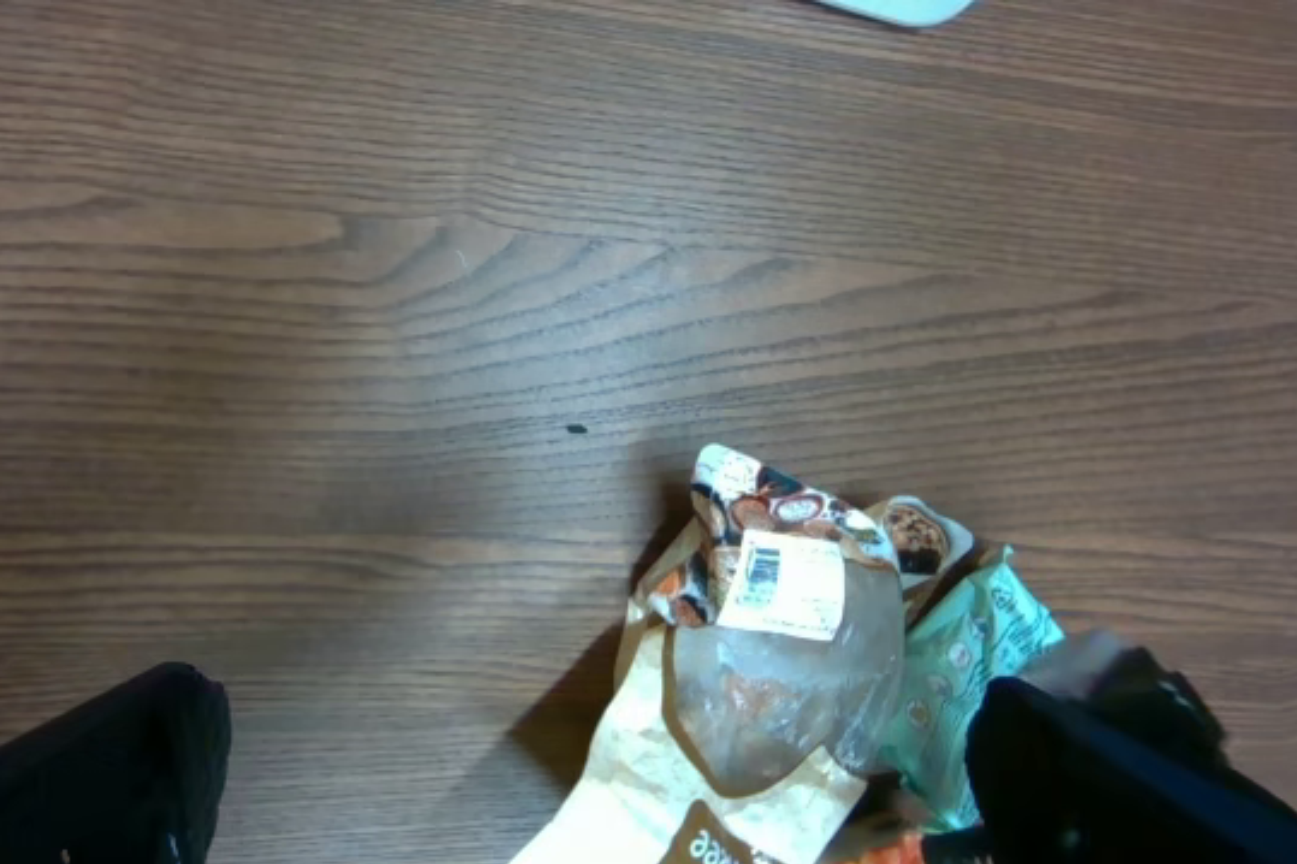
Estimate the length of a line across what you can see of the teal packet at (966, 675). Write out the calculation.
Actual size ~ 10.6 cm
Opposite edges: (914, 791), (1014, 572)
Size in pixels = sqrt((1014 - 914)**2 + (791 - 572)**2) = 241 px
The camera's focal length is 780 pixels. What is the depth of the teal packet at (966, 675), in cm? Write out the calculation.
Distance = focal length * actual size / size in pixels = 780 * 10.6 / 241 = 34.3 cm
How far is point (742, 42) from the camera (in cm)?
33.0
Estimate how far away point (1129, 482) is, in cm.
38.7
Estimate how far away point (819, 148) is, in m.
0.340
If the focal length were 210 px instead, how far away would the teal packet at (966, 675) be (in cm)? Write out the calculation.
Distance = focal length * actual size / size in pixels = 210 * 10.6 / 241 = 9.2 cm
